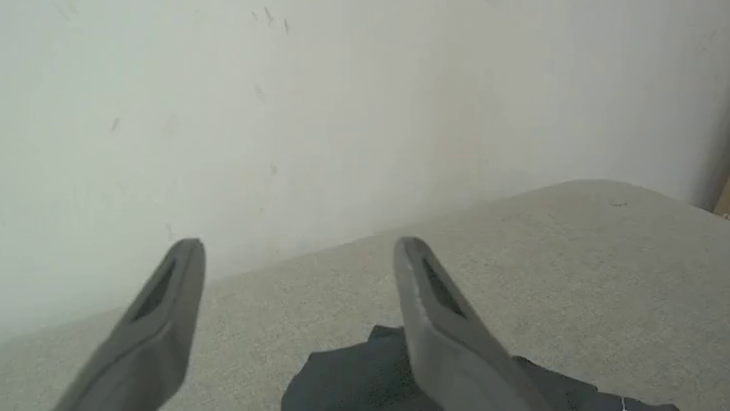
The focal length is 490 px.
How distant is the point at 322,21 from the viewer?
490 millimetres

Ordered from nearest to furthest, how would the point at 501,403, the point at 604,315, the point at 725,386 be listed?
1. the point at 501,403
2. the point at 725,386
3. the point at 604,315

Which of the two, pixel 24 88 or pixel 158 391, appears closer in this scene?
pixel 158 391

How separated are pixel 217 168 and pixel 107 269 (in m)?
0.16

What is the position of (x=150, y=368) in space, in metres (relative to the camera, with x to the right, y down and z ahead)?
(-0.033, 0.025, 0.075)

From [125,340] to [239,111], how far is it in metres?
0.44

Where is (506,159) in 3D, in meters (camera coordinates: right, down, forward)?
(0.196, -0.065, 0.711)

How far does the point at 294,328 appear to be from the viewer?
357 millimetres

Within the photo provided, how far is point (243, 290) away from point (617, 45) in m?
0.63

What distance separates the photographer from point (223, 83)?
469mm

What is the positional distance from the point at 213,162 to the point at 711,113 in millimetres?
882

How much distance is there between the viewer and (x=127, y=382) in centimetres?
6.8

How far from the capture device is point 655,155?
2.899 ft

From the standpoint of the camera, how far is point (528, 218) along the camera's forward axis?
52.3 centimetres

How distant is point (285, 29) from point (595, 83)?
48.1cm

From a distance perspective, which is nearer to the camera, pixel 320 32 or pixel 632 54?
pixel 320 32

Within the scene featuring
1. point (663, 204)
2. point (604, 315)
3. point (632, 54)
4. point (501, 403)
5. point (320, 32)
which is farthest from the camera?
point (632, 54)

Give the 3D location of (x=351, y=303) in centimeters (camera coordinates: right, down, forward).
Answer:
(-1.2, 7.5, 38.5)

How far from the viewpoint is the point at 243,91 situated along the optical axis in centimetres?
48.3

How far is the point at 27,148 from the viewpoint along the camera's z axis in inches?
16.08

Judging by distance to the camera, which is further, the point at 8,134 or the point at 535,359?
the point at 8,134

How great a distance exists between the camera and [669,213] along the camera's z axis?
1.800 feet

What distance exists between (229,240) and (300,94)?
18.5 cm
